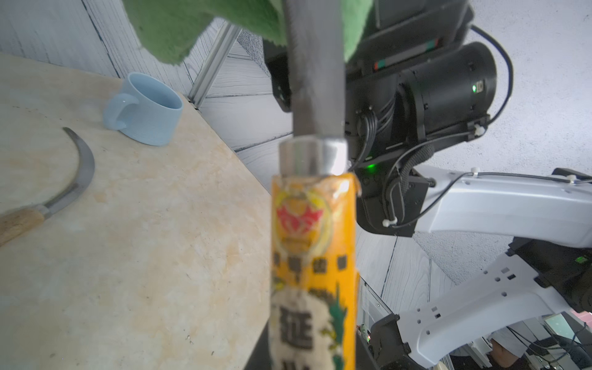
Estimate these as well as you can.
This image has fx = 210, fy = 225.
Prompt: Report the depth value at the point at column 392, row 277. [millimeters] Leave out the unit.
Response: 646

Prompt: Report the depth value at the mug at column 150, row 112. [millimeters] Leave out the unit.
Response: 356

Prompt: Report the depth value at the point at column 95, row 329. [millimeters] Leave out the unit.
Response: 207

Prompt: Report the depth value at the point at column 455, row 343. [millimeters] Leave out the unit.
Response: 309

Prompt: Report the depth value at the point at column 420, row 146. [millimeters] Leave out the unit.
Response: 183

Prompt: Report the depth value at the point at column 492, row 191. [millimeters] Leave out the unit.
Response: 220

